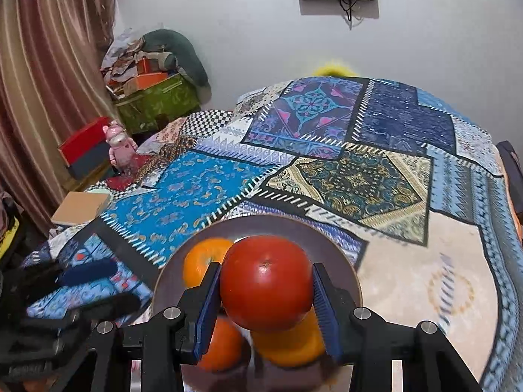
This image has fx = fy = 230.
When it comes to actual width, the wider of the pink toy and the red tomato at (266, 283) is the pink toy.
In the photo, the pink toy appears, relative to the red tomato at (266, 283), more to the left.
If the pink toy were picked up and set down at the patchwork cloth at (307, 121), it would have traveled across the image to the right.
Pushing the patchwork cloth at (307, 121) to the red tomato at (266, 283) moves it, in depth from the camera, closer
The depth of the patchwork cloth at (307, 121) relative to the dark brown plate at (259, 383), from the camera's perspective: farther.
The dark brown plate at (259, 383) sits, compared with the pink toy, to the right in the photo.
the depth move for the patchwork cloth at (307, 121) to reach the pink toy, relative to the camera, is farther
The way the red tomato at (266, 283) must go, vertically in the frame, to land at the pink toy is up.
